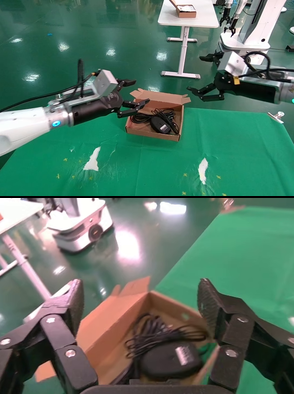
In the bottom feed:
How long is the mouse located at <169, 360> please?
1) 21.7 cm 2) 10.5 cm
2
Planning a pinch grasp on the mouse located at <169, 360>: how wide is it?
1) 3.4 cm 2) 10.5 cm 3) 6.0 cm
3
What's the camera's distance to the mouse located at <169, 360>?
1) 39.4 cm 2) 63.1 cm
1
